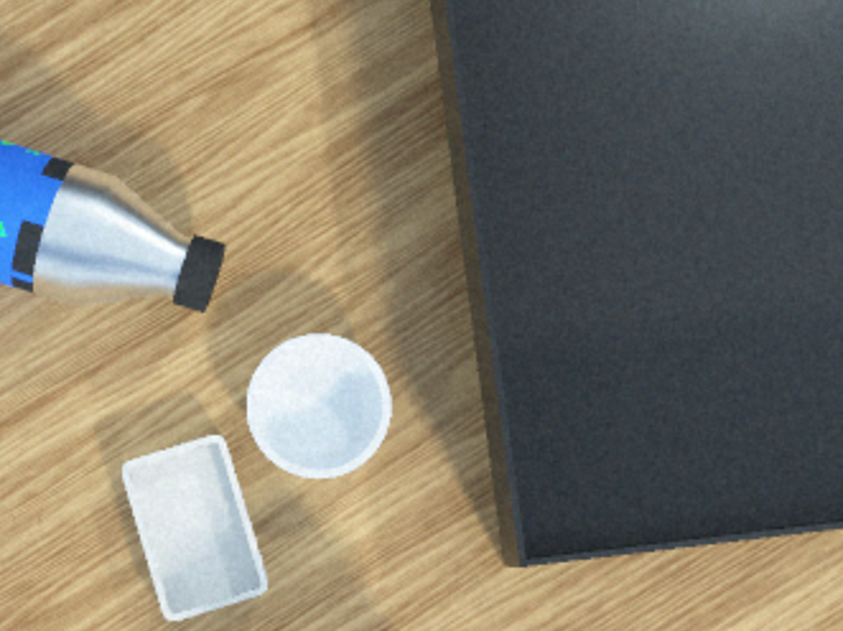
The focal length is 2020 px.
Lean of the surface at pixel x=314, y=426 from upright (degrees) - 90 deg
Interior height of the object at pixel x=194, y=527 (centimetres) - 1.2 centimetres
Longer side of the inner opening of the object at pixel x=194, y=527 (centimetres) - 6.3 centimetres
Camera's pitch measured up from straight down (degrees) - 7 deg
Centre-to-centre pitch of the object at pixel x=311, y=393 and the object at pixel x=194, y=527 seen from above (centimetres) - 7.1 centimetres
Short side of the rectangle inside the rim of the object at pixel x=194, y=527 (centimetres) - 3.9 centimetres
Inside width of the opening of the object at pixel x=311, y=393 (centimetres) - 5.3 centimetres
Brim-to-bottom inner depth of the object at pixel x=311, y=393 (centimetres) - 1.9 centimetres
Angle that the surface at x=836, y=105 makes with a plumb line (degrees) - 90 deg
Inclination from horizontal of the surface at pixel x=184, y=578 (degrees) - 0 deg
